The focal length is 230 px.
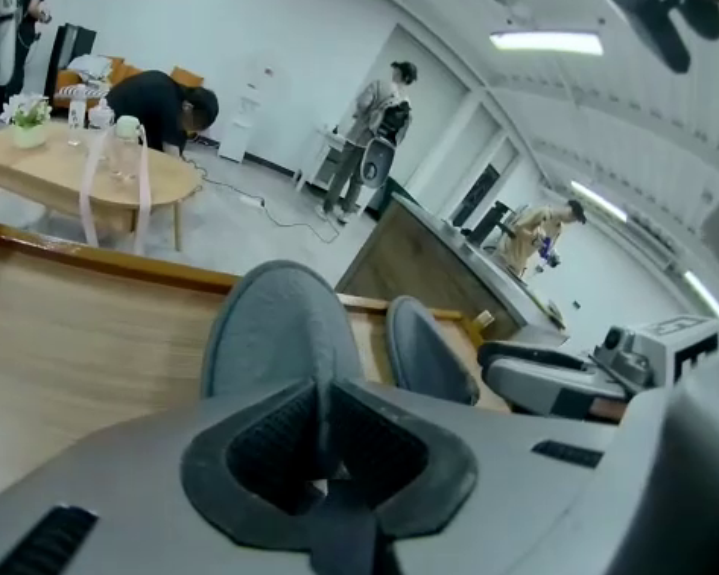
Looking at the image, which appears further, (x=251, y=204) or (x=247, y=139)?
(x=247, y=139)

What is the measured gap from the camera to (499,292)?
0.375 m

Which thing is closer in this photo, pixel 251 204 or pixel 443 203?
pixel 251 204

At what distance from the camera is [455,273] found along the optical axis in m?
0.456

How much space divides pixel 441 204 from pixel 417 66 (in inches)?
93.85

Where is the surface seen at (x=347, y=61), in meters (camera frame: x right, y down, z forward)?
(-0.030, -2.671, 2.026)

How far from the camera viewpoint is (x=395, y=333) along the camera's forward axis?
0.240 m

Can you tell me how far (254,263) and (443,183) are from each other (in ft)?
12.318

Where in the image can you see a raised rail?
(70, 260)

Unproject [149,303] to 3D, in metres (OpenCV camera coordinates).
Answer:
(-0.139, 0.014, 0.116)

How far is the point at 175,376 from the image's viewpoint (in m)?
0.106

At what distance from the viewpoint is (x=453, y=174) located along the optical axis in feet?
12.330

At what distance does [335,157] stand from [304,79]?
102.8 centimetres

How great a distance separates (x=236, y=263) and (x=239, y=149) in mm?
1870

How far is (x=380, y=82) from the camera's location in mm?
1580

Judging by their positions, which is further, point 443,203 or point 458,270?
point 443,203

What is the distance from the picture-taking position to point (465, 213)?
4484 mm

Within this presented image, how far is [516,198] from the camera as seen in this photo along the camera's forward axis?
4363 mm
